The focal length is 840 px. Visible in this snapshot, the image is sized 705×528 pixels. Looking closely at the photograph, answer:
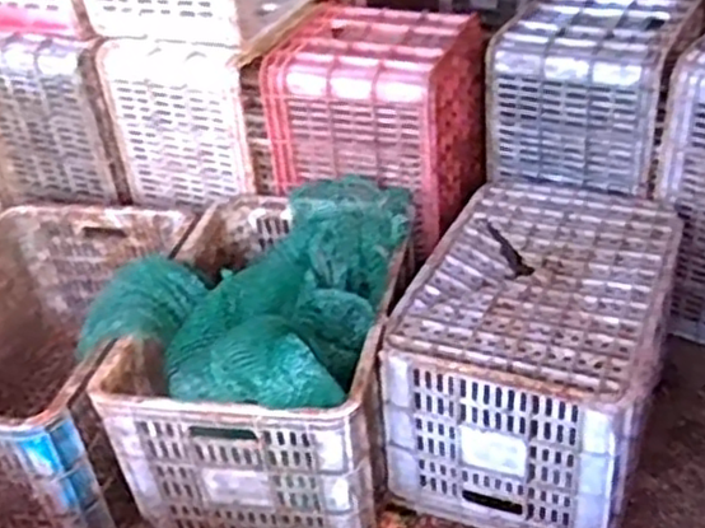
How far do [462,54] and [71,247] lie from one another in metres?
0.76

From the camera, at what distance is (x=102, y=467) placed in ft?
3.90

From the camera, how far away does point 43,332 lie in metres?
1.57

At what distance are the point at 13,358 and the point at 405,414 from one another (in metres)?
0.75

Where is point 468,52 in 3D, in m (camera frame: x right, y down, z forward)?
(0.210, -0.370, 1.495)

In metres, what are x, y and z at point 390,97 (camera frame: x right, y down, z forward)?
(0.063, -0.257, 1.329)

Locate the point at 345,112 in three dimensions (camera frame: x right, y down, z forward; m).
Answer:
(-0.007, -0.241, 1.375)

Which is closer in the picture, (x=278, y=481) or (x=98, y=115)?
(x=278, y=481)

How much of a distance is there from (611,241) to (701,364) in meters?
0.31

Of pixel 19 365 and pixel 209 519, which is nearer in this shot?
pixel 209 519

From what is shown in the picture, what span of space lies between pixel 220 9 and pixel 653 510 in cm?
101.1

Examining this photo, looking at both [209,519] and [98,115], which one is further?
[98,115]

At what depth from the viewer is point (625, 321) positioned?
108.8cm

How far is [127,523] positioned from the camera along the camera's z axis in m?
1.23

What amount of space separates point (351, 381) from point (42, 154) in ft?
2.91

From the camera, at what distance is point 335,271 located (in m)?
1.21

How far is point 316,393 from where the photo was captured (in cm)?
97.0

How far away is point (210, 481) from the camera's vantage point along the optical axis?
3.625ft

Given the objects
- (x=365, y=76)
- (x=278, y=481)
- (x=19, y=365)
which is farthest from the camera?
(x=19, y=365)

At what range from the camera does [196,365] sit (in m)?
1.02

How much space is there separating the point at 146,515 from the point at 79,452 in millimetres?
141

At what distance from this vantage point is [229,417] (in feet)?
3.36

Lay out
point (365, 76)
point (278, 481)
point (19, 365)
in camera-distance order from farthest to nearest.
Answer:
1. point (19, 365)
2. point (365, 76)
3. point (278, 481)
